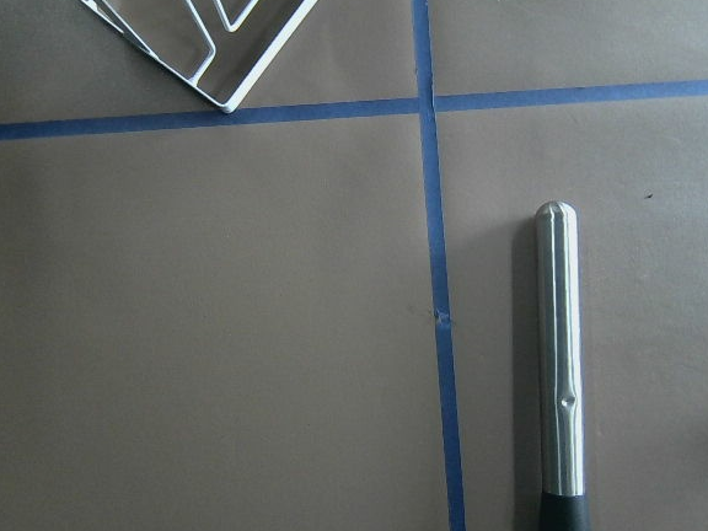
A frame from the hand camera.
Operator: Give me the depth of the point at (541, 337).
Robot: 346 mm.
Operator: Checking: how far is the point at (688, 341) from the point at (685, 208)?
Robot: 84 mm.
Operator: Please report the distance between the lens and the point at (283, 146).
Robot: 358 mm.
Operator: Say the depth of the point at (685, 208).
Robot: 357 mm.
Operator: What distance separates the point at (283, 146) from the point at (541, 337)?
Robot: 198 mm.
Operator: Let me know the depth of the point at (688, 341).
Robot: 354 mm.
